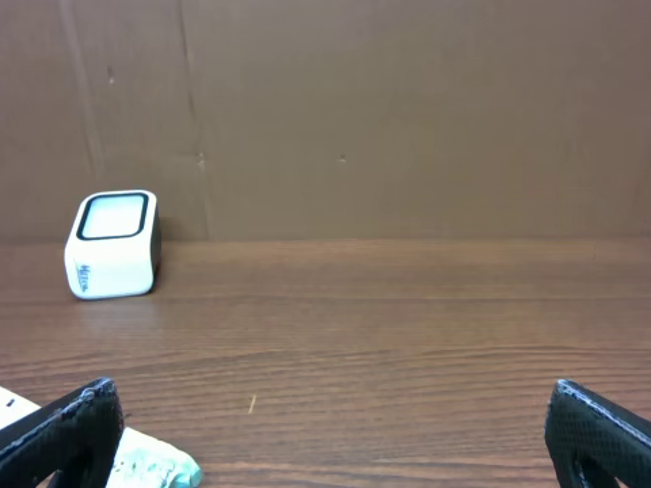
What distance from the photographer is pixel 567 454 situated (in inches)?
3.39

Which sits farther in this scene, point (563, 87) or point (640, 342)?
point (563, 87)

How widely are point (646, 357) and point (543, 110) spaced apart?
1.106 feet

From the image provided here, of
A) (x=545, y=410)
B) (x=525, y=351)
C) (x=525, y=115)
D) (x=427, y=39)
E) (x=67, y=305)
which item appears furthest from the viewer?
(x=525, y=115)

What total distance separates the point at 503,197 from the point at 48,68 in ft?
2.08

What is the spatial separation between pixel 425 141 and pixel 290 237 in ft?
0.77

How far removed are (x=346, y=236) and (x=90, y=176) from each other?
1.222 feet

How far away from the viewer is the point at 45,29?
53.9 centimetres

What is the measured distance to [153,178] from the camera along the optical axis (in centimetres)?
61.8

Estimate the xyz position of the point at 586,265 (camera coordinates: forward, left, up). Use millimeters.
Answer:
(571, -344, -27)

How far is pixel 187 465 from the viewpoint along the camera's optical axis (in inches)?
10.40

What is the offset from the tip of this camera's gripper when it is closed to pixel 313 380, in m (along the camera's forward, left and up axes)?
(0.282, 0.011, -0.082)

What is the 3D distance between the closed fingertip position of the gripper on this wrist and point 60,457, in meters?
0.05

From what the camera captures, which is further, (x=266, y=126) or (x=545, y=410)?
(x=266, y=126)

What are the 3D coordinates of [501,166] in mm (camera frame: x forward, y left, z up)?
(613, -247, 110)

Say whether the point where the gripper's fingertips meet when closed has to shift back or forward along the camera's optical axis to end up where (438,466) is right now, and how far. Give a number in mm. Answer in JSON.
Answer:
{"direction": "forward", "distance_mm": 203}

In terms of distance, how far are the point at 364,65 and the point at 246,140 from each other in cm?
18.3

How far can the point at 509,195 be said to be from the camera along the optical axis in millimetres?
631

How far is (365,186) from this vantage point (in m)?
0.62

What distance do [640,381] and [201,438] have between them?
36.5 centimetres

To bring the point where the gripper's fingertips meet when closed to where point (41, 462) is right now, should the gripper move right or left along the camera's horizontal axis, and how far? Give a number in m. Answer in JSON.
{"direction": "left", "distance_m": 0.047}

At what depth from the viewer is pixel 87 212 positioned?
0.53 m

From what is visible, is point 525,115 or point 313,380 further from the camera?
point 525,115

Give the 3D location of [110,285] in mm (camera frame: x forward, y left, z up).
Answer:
(494, 241, -46)

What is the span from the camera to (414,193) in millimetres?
628

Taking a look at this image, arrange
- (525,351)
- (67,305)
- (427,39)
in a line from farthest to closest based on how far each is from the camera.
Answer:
(427,39)
(67,305)
(525,351)

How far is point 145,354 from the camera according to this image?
1.347 feet
